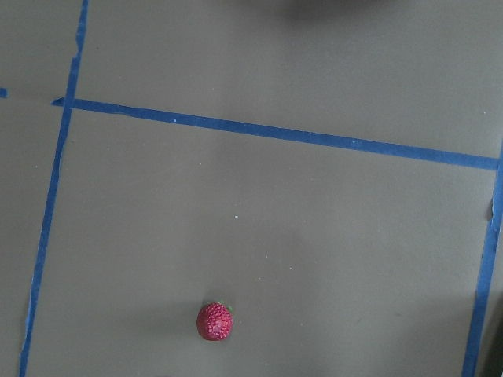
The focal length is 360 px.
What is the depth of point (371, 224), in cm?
31.3
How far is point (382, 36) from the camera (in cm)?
31.5
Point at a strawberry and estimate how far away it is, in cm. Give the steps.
Position in the image: (215, 321)
Opposite edges: (196, 321), (233, 321)
Apparent size = 233 − 196 = 37 px
Real size ≈ 3.1 cm
Distance from the camera = focal length × real size / apparent size = 360 × 3.1 / 37 = 30.2 cm
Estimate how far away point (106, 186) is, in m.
0.352
